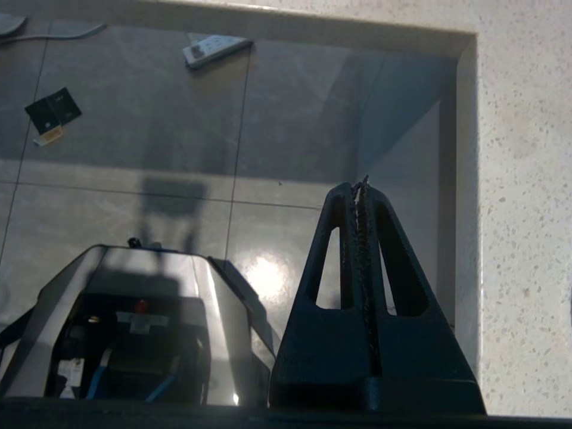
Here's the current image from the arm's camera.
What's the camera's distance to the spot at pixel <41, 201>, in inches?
Approx. 43.7 inches

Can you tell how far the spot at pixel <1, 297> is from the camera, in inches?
Approx. 41.7 inches

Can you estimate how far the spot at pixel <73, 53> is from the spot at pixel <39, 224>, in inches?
Approx. 20.8 inches

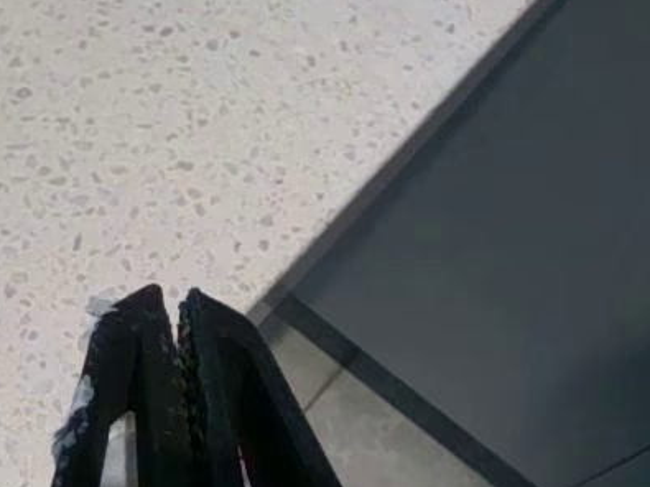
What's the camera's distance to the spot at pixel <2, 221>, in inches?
Approx. 11.5 inches

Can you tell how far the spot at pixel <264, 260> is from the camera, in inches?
Approx. 12.0 inches

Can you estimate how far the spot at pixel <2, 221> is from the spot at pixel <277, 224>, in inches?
Approx. 3.1 inches

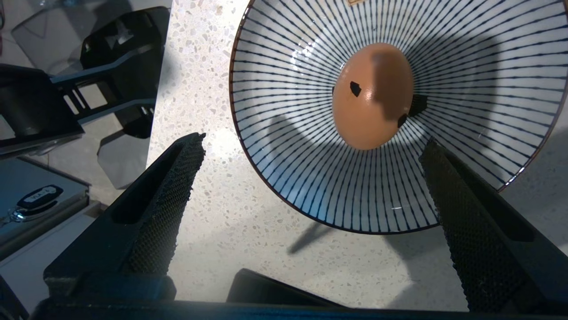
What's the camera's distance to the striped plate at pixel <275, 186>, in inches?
Approx. 7.5 inches

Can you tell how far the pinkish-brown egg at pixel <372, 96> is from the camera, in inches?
Approx. 5.6 inches

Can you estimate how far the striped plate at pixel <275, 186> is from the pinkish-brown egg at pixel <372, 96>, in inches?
Approx. 3.4 inches

